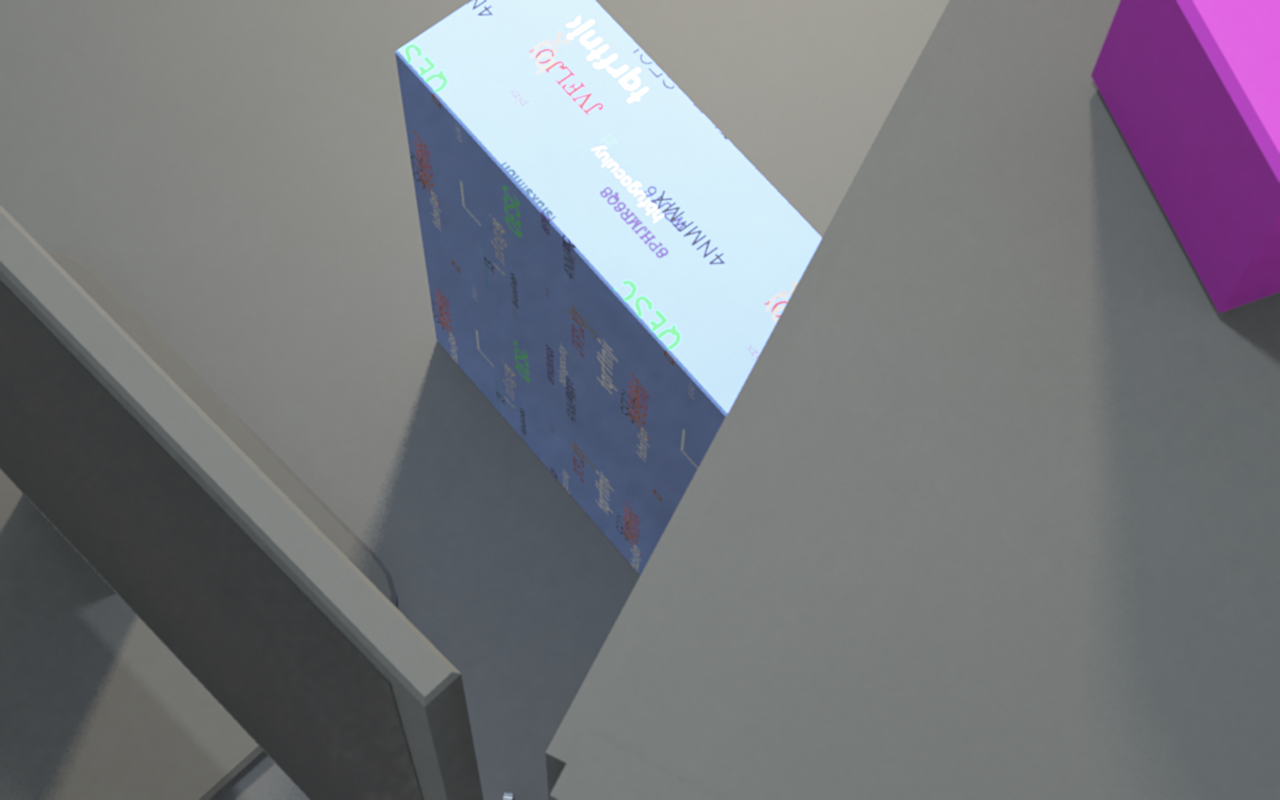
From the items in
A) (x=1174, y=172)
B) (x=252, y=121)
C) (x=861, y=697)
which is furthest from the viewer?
(x=252, y=121)

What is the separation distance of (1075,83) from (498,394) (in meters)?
0.500

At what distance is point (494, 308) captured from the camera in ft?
2.532

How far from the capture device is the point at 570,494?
2.783 ft

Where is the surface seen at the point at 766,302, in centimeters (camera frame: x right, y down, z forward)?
(3.7, -2.9, 64.9)

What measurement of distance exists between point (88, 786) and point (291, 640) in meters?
0.399

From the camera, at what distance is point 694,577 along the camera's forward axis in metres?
0.327

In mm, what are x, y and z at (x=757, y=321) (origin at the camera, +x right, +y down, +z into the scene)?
(34, -23, 647)

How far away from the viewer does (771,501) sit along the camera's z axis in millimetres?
332

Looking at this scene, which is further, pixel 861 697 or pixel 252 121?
pixel 252 121

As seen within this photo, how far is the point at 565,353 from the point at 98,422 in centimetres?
32.2

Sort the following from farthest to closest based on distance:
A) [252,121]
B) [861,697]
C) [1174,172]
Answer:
[252,121]
[1174,172]
[861,697]

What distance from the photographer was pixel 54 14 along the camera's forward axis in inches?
36.64

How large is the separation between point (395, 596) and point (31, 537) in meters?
0.139

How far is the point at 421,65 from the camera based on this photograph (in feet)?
2.228

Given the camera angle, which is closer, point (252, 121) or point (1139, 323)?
point (1139, 323)

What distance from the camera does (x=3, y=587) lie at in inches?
32.24

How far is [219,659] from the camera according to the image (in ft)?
1.855

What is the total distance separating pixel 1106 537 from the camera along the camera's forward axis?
0.331m

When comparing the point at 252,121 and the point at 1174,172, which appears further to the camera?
the point at 252,121

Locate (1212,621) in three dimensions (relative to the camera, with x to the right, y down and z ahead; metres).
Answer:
(0.085, 0.033, 0.326)

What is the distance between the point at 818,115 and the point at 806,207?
0.044 metres

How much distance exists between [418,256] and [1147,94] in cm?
57.1
